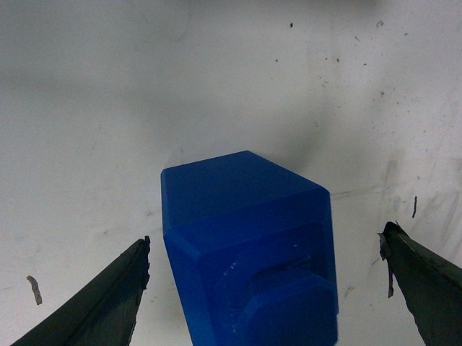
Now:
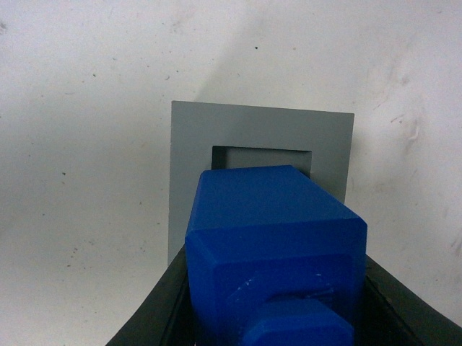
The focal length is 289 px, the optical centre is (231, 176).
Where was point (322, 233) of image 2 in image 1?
on the gripper
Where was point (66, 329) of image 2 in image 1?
out of view
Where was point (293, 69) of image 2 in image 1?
out of view
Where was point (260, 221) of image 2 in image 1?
on the gripper
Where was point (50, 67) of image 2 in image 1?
out of view
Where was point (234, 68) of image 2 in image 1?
out of view
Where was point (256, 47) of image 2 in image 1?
out of view
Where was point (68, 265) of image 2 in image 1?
out of view
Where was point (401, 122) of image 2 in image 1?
out of view
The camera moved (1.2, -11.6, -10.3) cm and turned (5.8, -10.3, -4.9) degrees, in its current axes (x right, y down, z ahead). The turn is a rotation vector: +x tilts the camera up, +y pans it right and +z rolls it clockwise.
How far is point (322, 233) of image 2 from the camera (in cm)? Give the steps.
In image 1: it moves with the camera, so can't triangulate
Depth by eye ≈ 6.9 cm
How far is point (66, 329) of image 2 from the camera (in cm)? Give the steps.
In image 1: out of view, so can't triangulate
Depth by eye ≈ 22.0 cm
